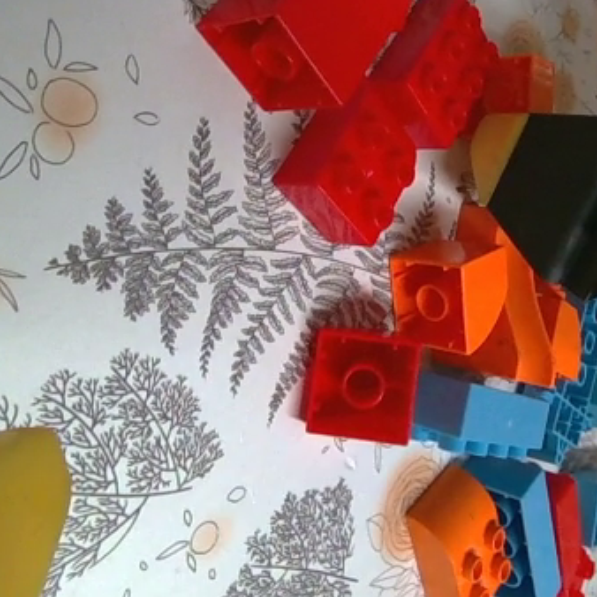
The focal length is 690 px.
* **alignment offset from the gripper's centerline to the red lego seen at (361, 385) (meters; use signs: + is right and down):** (-0.012, 0.073)
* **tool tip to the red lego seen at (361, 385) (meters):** 0.123
